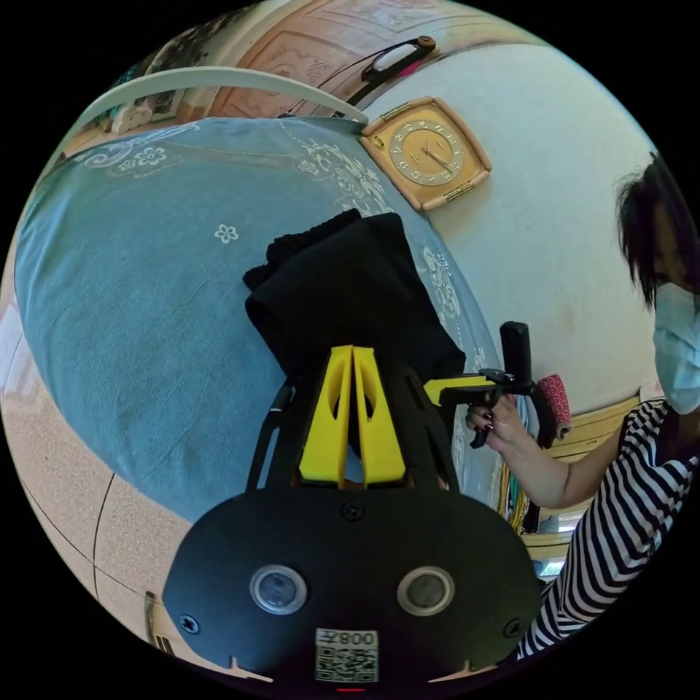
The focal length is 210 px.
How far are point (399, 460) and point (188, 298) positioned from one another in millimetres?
146

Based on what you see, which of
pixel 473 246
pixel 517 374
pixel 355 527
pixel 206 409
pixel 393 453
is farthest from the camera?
pixel 473 246

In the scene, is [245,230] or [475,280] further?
[475,280]

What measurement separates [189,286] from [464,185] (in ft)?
2.475

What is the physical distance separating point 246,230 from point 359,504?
7.88 inches

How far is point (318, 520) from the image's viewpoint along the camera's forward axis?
4.4cm

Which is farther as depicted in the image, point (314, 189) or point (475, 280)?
point (475, 280)

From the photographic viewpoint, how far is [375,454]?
6.8 centimetres

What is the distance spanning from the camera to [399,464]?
0.211 ft

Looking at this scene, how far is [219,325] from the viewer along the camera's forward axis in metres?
0.115

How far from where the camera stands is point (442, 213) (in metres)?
0.583

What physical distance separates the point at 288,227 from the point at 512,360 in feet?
1.022

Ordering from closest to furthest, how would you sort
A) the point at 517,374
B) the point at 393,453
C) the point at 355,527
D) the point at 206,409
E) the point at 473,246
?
the point at 355,527 < the point at 393,453 < the point at 206,409 < the point at 517,374 < the point at 473,246

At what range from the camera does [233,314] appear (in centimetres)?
12.3

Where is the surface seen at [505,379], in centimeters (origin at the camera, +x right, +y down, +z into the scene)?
(19.4, 2.9, 22.0)

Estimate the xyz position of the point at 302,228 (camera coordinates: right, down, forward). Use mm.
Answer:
(-54, -136, 191)

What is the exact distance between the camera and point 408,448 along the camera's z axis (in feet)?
0.226

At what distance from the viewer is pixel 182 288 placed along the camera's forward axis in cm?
10.2

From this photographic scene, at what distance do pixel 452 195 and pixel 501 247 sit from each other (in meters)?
0.283

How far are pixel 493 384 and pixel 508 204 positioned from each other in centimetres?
71.6

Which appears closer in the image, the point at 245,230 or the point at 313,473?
the point at 313,473

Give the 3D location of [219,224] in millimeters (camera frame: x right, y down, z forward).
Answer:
(-110, -107, 126)

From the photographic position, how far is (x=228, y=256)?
12.8 centimetres
